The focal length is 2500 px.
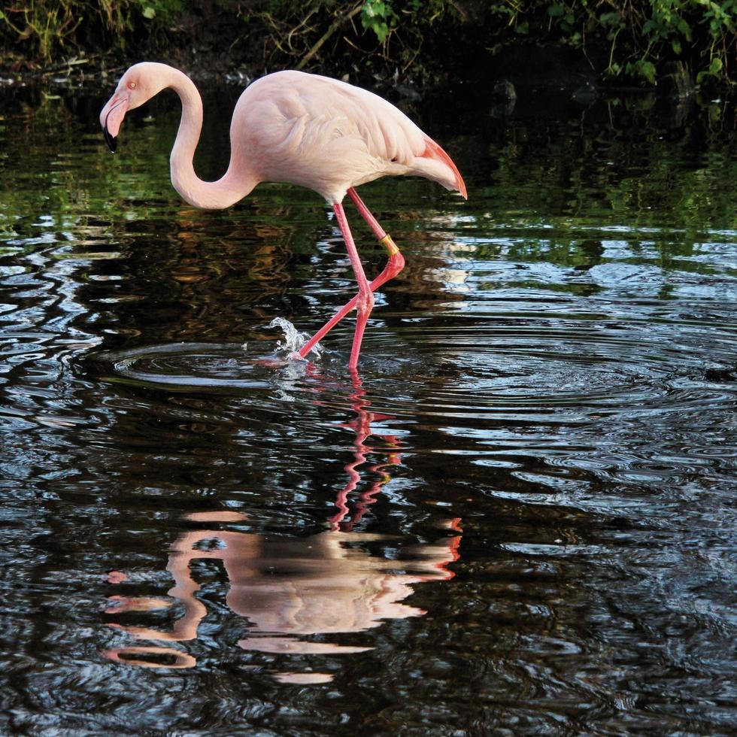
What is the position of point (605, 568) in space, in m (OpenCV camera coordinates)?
(0.60, 0.51, 6.35)

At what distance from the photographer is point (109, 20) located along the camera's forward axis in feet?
110

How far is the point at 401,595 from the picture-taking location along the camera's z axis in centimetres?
600

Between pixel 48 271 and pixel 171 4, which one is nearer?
pixel 48 271

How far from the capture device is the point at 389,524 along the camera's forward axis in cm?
695

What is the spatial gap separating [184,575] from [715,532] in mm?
1491

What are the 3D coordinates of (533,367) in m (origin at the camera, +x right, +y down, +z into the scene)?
(0.68, 0.00, 10.27)

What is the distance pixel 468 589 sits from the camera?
20.0 feet

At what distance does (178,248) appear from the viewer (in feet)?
49.8

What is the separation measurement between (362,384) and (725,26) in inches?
807

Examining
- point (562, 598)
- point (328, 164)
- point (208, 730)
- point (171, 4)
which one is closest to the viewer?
point (208, 730)

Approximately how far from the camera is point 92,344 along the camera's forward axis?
10.9 m

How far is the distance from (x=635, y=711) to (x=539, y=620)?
80 cm

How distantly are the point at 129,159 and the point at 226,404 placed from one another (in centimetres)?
1328

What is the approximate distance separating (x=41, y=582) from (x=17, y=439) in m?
2.25

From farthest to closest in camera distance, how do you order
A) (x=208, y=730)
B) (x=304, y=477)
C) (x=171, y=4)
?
(x=171, y=4), (x=304, y=477), (x=208, y=730)

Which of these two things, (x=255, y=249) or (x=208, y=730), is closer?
(x=208, y=730)

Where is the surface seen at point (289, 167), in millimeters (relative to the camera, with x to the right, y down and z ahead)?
(-348, -882, 10969)

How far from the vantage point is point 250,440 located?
332 inches

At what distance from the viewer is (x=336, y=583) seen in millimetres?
6082

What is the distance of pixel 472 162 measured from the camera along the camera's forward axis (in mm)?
21562

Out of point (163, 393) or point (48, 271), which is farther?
point (48, 271)

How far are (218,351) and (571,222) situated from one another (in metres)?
5.91
